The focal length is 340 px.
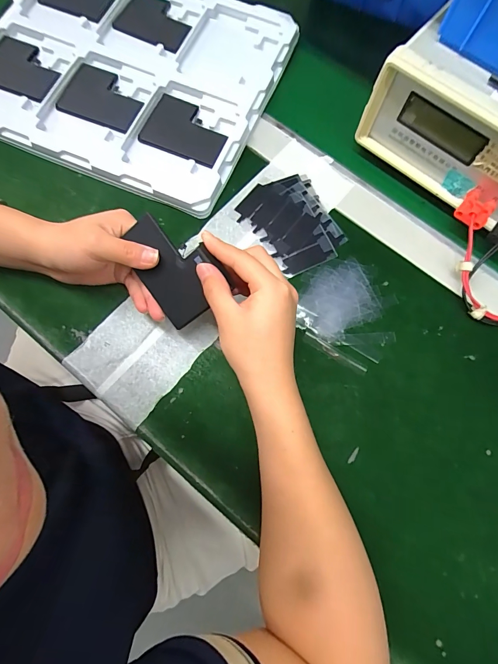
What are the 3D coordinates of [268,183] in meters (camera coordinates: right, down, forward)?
(0.021, -0.163, 0.373)

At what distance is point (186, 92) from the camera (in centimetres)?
37.9

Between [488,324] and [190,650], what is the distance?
1.171 feet

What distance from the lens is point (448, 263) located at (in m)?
0.354

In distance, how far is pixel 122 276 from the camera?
0.315 m

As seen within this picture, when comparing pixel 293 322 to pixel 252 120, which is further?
pixel 252 120

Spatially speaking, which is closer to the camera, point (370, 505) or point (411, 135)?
point (370, 505)

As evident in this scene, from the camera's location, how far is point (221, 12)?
1.341ft

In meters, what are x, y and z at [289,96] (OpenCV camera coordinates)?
(0.053, -0.313, 0.452)

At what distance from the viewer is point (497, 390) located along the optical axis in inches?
12.63

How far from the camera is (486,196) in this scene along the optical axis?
0.333 meters

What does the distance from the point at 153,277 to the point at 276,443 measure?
0.166m

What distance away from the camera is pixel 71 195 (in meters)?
0.354

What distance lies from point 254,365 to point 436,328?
20.5 centimetres

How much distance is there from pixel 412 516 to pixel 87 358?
31.5 centimetres

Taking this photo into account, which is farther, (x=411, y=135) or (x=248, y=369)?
(x=411, y=135)

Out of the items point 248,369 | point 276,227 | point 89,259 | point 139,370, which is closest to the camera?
point 248,369

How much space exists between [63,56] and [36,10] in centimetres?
7.7

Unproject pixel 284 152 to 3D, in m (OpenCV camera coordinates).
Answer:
(0.040, -0.202, 0.381)

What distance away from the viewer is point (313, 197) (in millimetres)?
366

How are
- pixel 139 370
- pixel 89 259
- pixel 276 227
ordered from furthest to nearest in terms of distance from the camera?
pixel 276 227 → pixel 139 370 → pixel 89 259

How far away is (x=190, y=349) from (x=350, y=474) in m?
0.180

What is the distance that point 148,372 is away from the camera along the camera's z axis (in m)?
0.310
